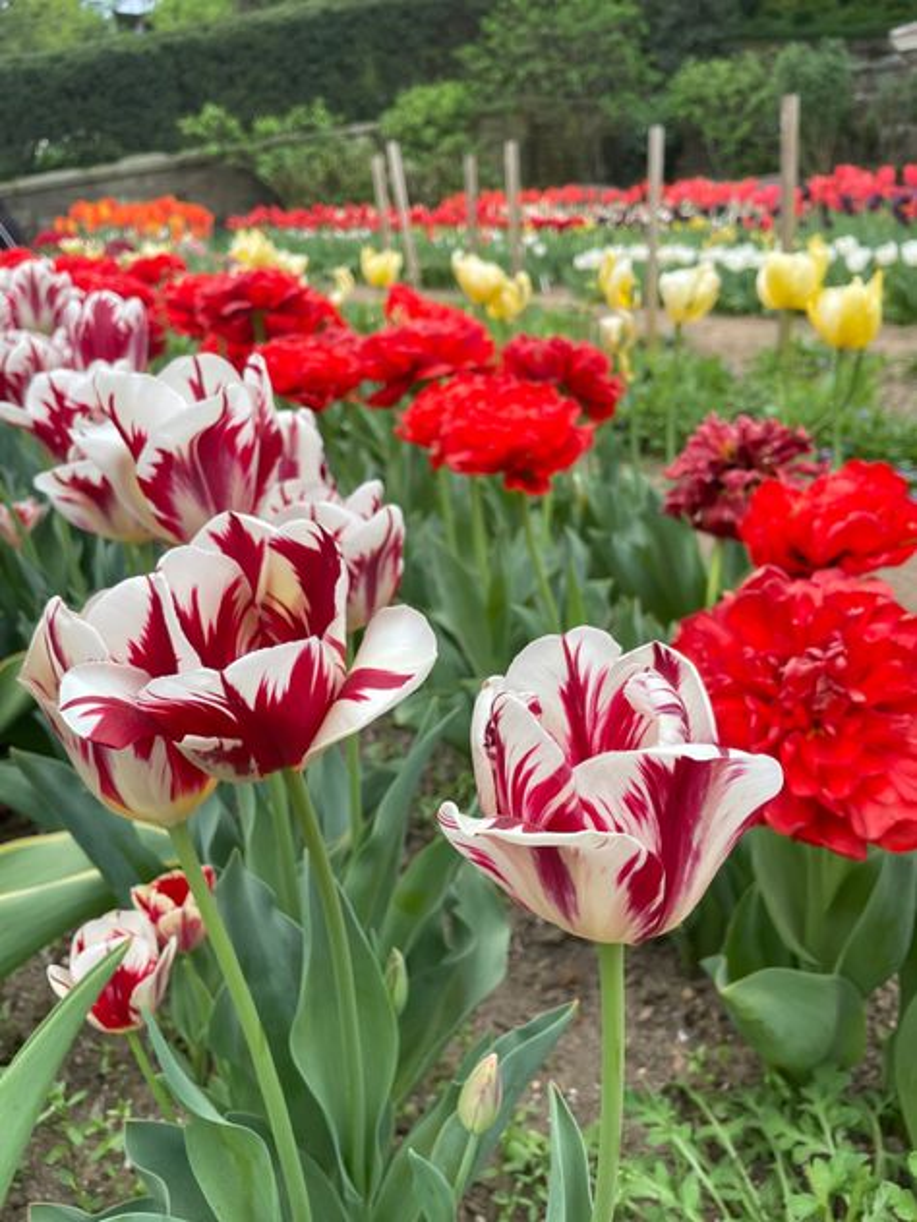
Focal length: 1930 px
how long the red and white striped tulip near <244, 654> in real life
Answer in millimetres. ~115 mm
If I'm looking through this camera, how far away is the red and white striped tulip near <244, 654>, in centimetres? ~61.4 cm
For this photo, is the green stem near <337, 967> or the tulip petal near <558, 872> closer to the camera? the tulip petal
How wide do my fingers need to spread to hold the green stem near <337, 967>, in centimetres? ~0.7 cm
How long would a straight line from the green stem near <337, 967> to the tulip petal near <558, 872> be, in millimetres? ~179 mm
